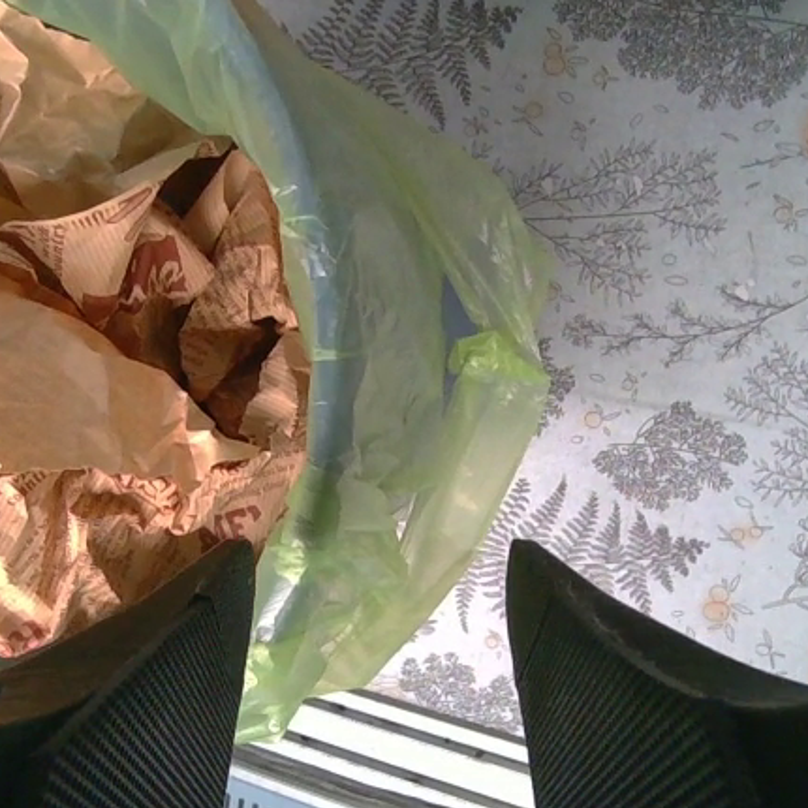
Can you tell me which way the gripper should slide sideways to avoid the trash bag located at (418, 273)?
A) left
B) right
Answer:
A
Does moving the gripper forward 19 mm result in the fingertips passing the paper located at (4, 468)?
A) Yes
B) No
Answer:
B
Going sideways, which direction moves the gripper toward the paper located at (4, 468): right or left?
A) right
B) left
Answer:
B
